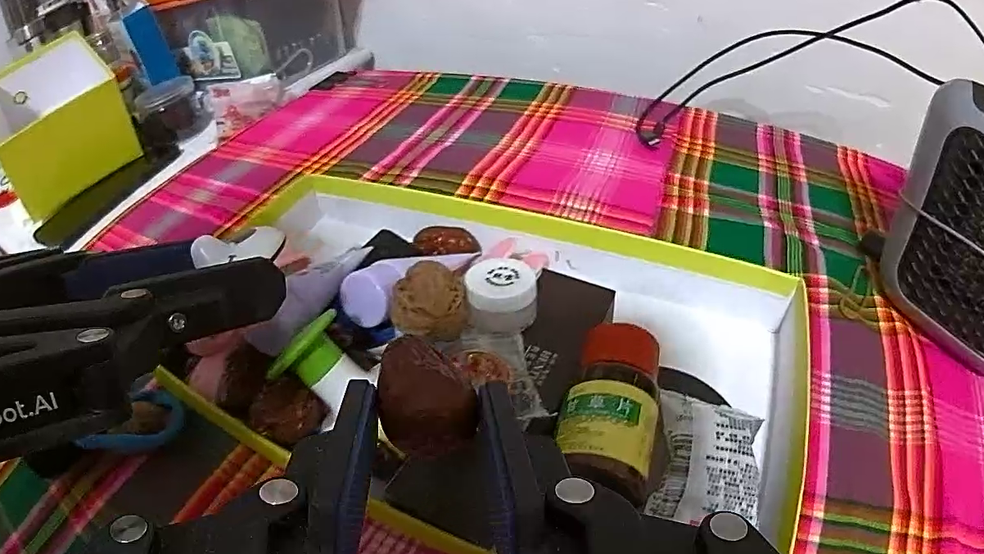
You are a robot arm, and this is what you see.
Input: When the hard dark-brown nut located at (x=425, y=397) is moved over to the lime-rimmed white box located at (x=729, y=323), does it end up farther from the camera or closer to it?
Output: farther
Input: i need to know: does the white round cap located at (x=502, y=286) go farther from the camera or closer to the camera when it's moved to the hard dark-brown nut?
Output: closer
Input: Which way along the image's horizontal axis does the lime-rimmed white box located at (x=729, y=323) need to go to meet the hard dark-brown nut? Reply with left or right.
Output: left
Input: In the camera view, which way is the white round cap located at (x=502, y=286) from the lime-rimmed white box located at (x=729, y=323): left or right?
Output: left
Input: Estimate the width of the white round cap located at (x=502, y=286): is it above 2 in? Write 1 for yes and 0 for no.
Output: 0
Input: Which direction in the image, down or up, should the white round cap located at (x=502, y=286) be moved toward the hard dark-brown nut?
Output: down
